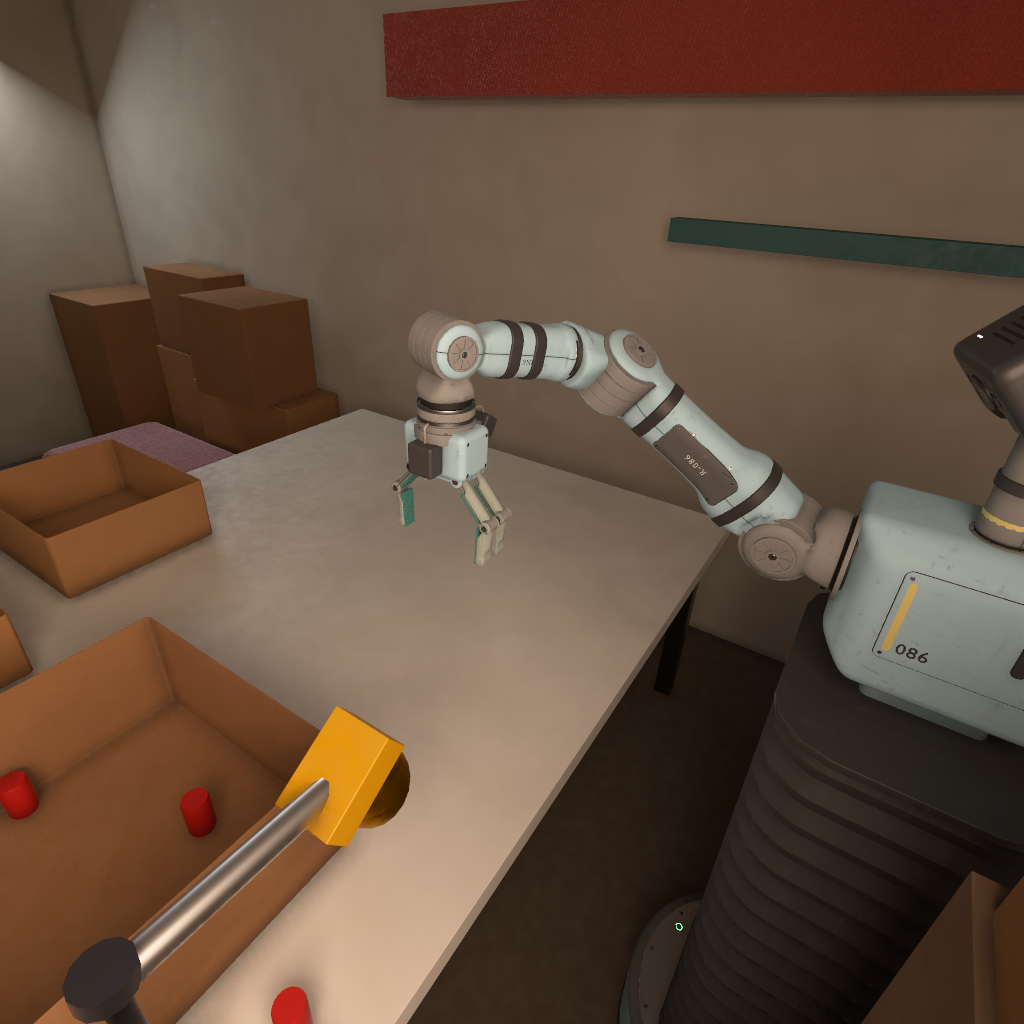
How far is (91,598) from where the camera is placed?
152.9cm

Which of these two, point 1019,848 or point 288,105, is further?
point 288,105

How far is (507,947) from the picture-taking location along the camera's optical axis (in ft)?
5.090

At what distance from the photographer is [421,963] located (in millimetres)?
865

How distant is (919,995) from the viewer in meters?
0.456

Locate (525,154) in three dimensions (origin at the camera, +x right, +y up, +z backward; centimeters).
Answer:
(5.1, 133.9, -227.4)

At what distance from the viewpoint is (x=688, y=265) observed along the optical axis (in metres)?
2.115

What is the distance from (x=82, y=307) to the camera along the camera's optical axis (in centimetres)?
349.3

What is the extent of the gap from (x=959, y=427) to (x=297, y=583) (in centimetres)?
202.0

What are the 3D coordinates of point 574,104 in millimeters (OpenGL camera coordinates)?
(217, 1417, -2111)

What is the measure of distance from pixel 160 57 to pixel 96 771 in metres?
3.594

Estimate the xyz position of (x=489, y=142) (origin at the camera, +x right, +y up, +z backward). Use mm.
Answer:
(-86, 1419, -2332)

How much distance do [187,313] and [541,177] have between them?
194.9 centimetres

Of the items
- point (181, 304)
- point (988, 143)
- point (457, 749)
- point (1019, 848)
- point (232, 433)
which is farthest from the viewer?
point (232, 433)

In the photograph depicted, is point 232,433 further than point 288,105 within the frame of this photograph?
Yes

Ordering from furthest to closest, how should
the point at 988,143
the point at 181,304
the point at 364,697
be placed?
the point at 181,304 → the point at 988,143 → the point at 364,697

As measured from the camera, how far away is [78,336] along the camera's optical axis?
144.02 inches

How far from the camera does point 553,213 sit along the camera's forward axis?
2304mm

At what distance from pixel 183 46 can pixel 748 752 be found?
406.7 centimetres

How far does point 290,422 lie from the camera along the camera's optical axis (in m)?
3.160

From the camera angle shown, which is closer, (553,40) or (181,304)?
(553,40)

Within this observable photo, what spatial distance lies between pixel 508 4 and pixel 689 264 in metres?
1.012

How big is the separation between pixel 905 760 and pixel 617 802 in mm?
1389
